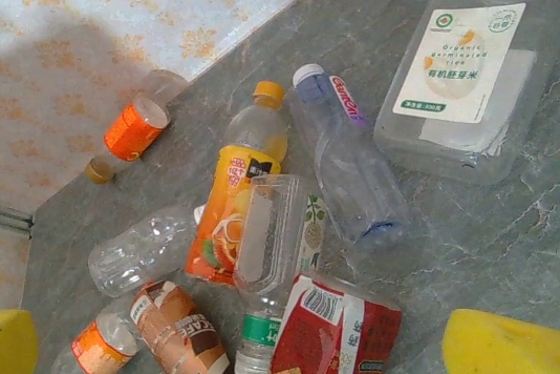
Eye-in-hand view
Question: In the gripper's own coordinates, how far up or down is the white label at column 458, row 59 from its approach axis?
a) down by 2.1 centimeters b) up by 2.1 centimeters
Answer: b

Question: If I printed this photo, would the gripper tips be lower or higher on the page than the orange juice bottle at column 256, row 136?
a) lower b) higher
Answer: a

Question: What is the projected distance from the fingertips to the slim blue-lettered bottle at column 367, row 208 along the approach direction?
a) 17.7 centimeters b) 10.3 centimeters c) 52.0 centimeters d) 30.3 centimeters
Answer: a

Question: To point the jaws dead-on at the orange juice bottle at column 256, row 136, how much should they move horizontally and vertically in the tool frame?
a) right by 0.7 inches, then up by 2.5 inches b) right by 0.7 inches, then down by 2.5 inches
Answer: b

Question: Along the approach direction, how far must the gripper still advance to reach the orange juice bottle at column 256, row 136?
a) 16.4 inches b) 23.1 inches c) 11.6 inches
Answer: c

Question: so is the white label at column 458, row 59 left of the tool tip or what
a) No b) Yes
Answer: a

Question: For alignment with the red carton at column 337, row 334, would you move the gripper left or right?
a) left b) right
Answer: b

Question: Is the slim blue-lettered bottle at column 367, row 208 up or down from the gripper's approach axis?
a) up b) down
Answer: b

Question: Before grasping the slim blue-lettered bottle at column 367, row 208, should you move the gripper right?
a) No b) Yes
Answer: b

